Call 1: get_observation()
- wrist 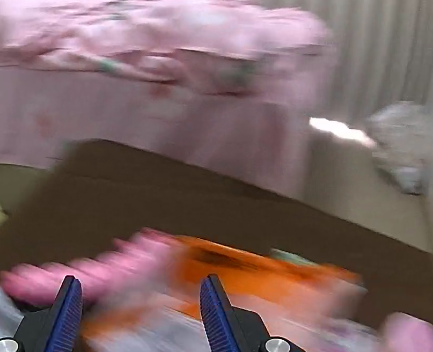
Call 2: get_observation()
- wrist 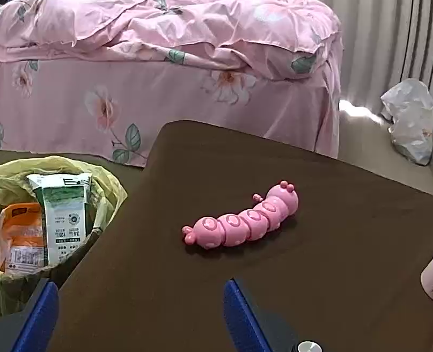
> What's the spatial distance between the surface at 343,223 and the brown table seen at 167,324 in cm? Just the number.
25.7
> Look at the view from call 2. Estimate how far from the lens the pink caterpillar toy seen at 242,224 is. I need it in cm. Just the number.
32.2
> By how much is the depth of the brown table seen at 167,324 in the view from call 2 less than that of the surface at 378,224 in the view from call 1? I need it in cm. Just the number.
105.4
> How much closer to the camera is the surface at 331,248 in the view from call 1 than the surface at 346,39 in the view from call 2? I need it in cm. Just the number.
164.6
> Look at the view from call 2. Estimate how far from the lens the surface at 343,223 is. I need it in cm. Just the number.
39.3
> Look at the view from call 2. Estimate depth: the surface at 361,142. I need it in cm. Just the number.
177.3
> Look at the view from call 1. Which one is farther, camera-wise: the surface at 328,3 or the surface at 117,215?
surface at 328,3
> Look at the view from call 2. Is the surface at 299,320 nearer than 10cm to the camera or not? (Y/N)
N.
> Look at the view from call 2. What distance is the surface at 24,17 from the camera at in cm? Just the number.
70.7
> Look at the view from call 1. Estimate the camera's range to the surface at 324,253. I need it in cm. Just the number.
36.0
